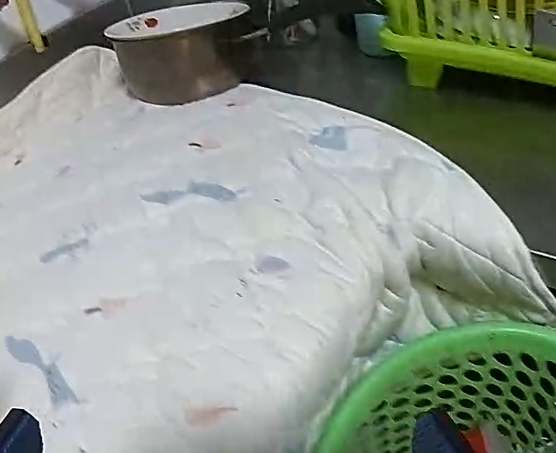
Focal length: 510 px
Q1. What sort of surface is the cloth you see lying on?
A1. A dark, shiny countertop

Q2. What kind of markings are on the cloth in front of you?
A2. Scattered blue and peach shapes

Q3. How far is pixel (379, 80) located from the steel pot at pixel (180, 57)?
A3. 9.2 inches

Q4. What's the distance from my viewpoint to the cloth at pixel (126, 294)?
A4. 14.3 inches

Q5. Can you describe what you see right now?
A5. I see a rumpled, quilted white cloth spread over a dark counter, with a metal pot at its far edge, a green basket with holes in front and a lime green rack behind.

